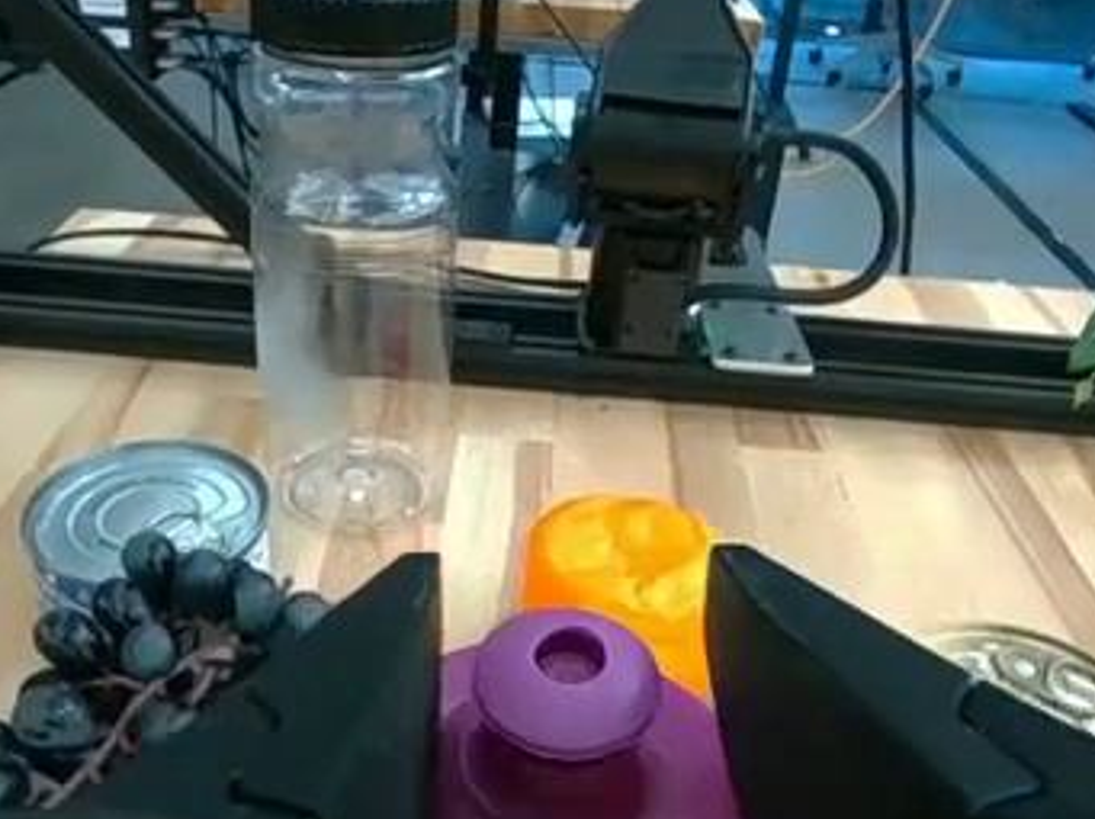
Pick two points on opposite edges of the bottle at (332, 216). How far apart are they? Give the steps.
Actual size ≈ 7.0 cm
Endpoints: (255, 216), (454, 216)
Apparent size = 454 - 255 = 199 px
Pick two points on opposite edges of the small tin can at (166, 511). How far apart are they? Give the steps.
Actual size ≈ 8.4 cm
Endpoints: (24, 542), (269, 490)
Apparent size = √((269 - 24)² + (542 - 490)²) = 250 px
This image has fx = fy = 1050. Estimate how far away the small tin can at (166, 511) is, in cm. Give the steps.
Distance = focal length × actual size / apparent size = 1050 × 8.4 / 250 = 35.3 cm
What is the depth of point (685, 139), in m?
0.443
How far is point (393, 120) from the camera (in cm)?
33.8
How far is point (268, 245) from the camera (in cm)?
37.2
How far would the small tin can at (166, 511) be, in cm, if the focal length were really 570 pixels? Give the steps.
Distance = focal length × actual size / apparent size = 570 × 8.4 / 250 = 19.2 cm
